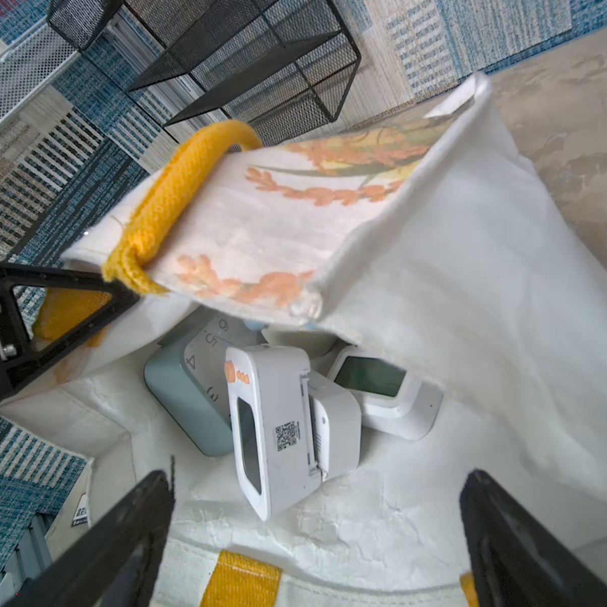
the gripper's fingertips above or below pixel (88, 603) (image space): above
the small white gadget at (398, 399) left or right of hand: right
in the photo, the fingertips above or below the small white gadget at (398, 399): below
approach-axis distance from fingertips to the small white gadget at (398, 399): 11.6 centimeters
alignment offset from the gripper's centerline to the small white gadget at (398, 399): right: 5.4 centimeters, down: 7.1 centimeters
